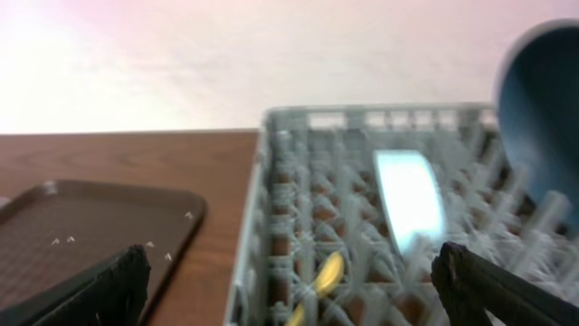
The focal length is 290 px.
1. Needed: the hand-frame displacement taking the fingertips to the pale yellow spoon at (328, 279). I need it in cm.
right: 4.0 cm; down: 15.4 cm; forward: 14.3 cm
